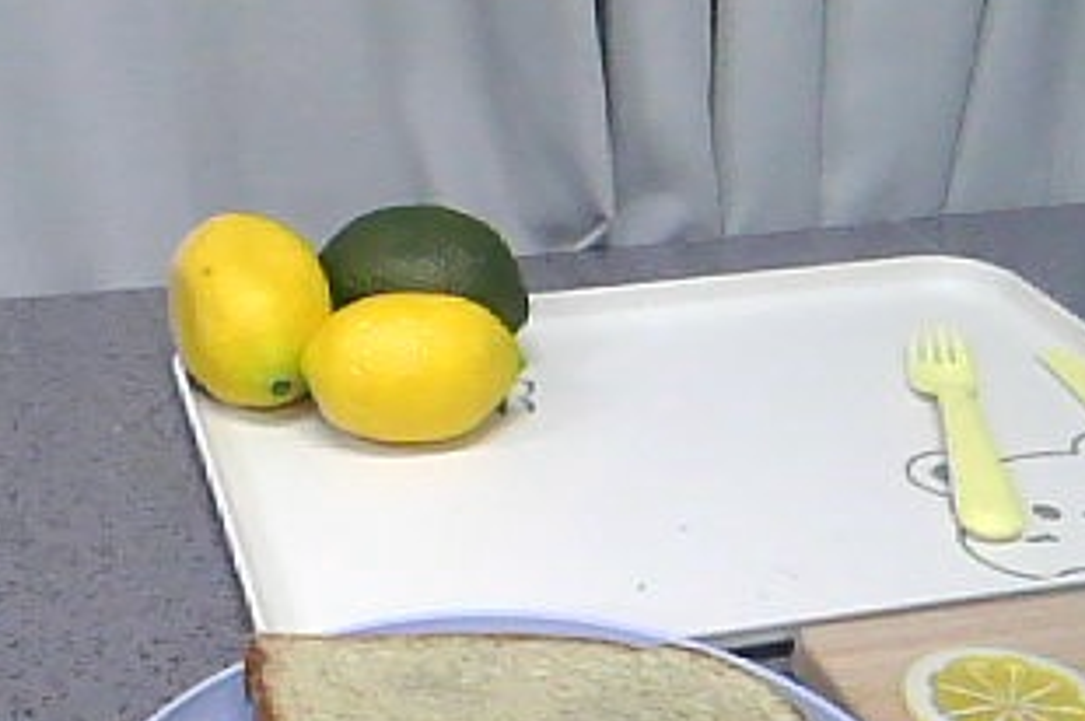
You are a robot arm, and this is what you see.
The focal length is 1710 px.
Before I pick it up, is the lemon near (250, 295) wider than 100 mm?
No
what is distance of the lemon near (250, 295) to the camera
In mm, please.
650 mm
